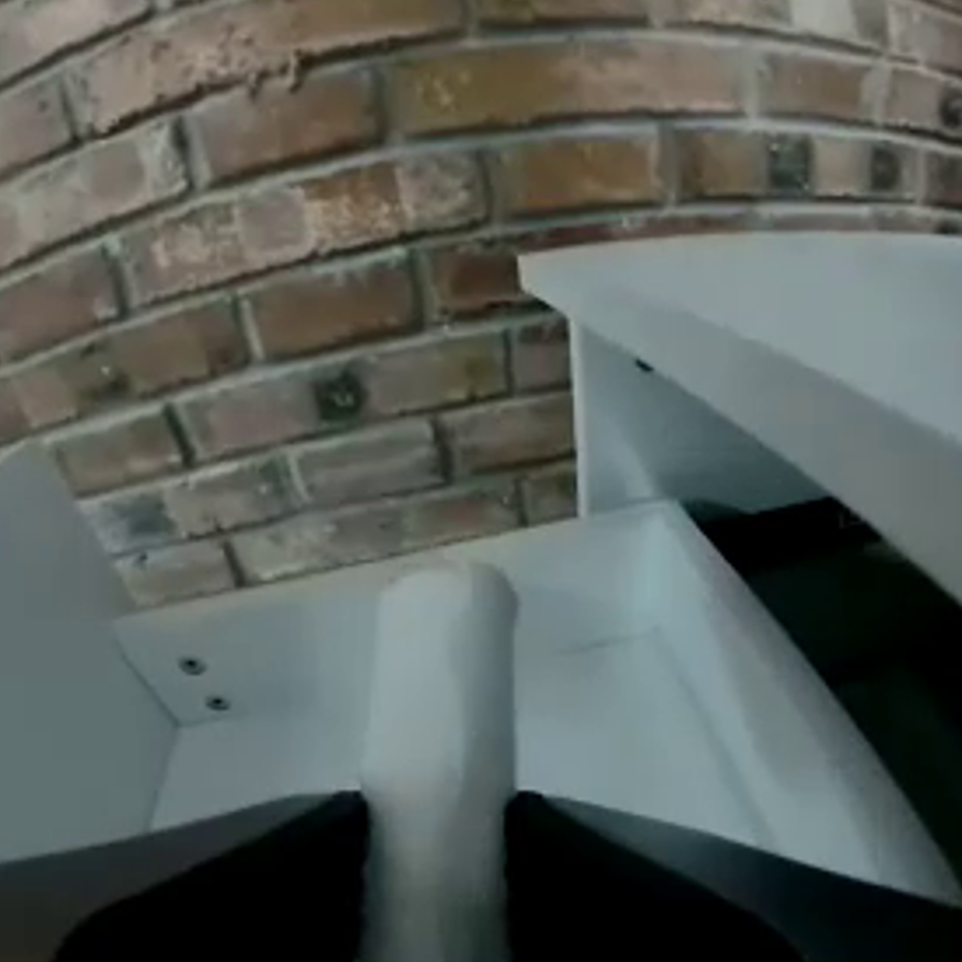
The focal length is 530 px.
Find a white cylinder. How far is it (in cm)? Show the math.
Pixel: (446, 722)
Opposite edges: (361, 773), (515, 776)
Span in the image = √((515 − 361)² + (776 − 773)²) = 154 px
True span ≈ 3.0 cm
Distance = focal length × true span / span in the image = 530 × 3.0 / 154 = 10.3 cm
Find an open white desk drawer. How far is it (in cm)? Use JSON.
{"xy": [694, 701], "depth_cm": 23.4}
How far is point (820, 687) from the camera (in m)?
0.154
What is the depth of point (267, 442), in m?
0.374
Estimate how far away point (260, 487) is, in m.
0.393
